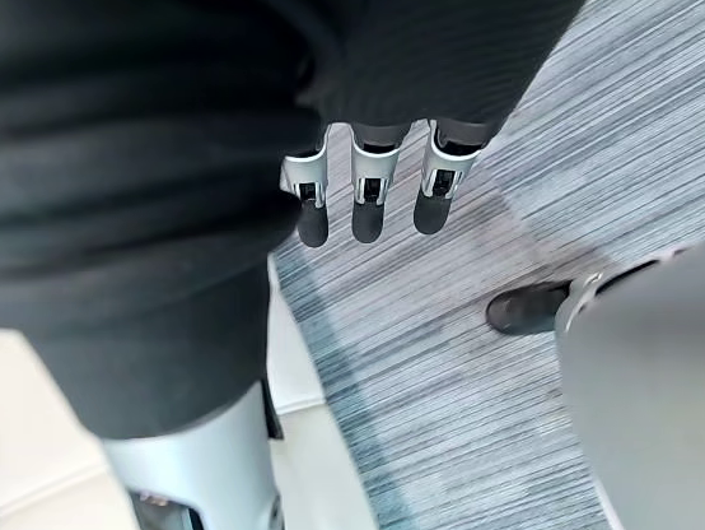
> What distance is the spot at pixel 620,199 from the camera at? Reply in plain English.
The photo places the spot at pixel 620,199 at a depth of 55.4 cm.
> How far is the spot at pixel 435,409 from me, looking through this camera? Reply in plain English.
From where the picture was taken, the spot at pixel 435,409 is about 58.9 cm away.
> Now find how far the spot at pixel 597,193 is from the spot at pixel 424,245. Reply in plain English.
A straight line from the spot at pixel 424,245 to the spot at pixel 597,193 would be 25.3 cm long.
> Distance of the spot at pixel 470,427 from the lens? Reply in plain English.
The estimated depth of the spot at pixel 470,427 from the camera is 57.3 cm.
